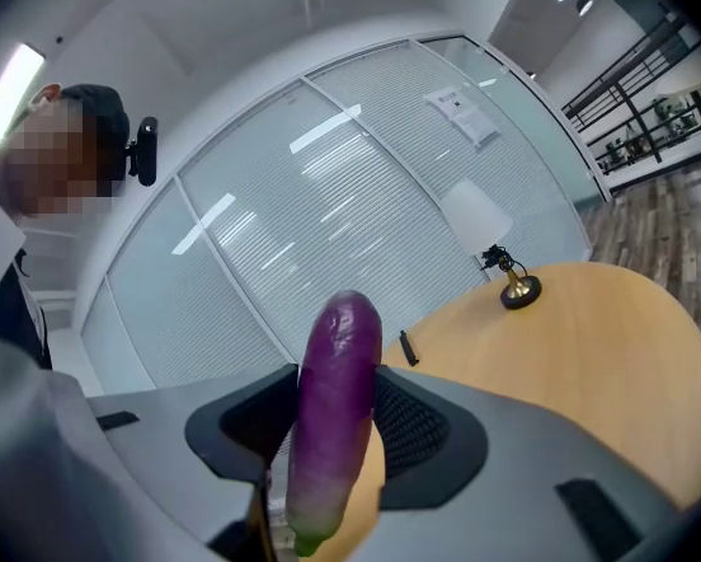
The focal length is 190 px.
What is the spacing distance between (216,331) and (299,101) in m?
1.537

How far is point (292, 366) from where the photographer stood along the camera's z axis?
93 mm

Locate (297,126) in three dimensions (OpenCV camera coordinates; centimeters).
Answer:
(-31.1, -93.9, 94.3)

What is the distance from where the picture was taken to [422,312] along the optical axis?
0.954 meters

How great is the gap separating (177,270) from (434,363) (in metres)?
1.424

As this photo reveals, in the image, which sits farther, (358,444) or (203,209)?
(203,209)

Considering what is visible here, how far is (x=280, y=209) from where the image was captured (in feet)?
3.098

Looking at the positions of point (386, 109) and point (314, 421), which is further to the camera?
point (386, 109)

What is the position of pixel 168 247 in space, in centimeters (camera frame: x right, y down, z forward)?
(-117.5, -20.7, 93.3)

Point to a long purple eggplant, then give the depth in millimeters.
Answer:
[335, 415], 87 millimeters

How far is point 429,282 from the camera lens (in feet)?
3.132

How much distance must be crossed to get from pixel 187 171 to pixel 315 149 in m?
0.919

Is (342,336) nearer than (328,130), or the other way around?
(342,336)

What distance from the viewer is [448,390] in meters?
0.066

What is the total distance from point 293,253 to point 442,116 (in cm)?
127.3

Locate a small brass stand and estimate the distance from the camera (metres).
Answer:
[518,289], 0.475 metres

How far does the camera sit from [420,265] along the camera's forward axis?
954 millimetres

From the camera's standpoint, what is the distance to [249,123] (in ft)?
3.087

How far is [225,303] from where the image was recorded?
0.939 meters
